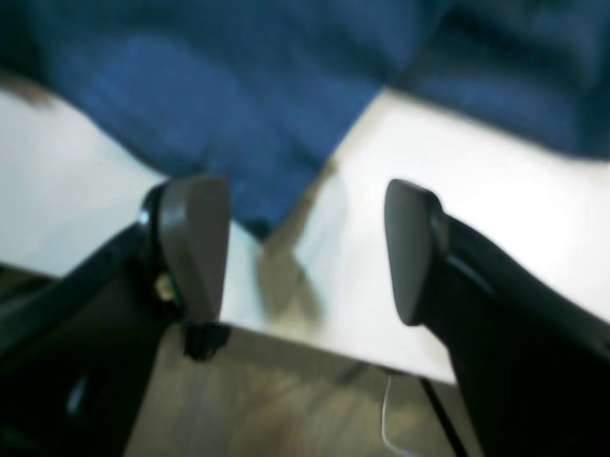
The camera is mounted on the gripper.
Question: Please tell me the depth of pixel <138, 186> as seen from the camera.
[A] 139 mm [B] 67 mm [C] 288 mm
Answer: [A] 139 mm

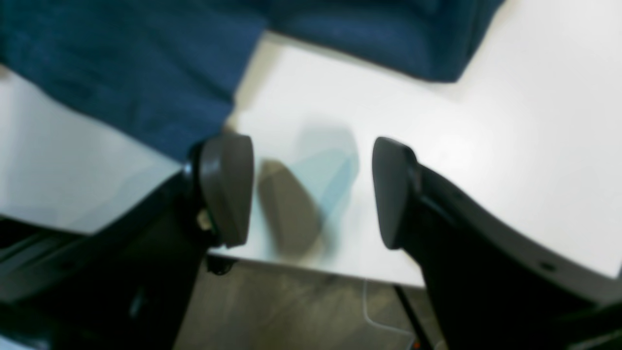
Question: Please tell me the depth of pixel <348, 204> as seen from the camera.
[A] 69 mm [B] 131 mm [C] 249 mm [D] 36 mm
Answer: [B] 131 mm

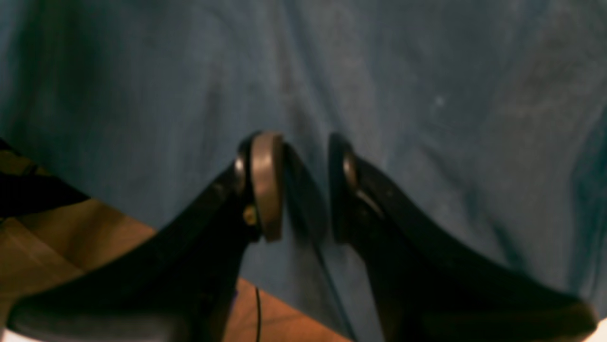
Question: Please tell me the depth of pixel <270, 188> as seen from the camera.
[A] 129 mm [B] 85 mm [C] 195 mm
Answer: [B] 85 mm

